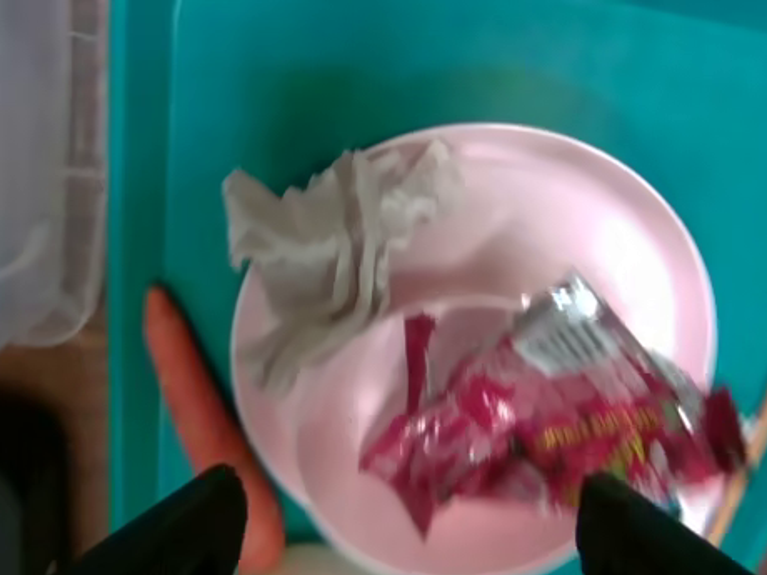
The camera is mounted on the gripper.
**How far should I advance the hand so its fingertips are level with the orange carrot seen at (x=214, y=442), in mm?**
101

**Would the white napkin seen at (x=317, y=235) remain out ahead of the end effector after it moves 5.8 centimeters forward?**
yep

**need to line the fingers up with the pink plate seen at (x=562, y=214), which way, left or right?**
right

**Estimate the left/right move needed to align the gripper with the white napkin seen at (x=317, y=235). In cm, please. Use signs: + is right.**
-2.6

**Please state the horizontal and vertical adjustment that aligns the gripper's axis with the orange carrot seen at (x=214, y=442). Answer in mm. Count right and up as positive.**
-80, -76

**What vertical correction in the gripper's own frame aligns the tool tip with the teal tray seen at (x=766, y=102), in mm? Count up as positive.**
51

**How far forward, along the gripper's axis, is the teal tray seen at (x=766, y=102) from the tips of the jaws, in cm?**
13.8

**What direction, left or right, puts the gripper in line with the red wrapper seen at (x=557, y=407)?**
right

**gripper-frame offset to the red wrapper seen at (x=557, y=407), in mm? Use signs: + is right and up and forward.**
50, -41, 78

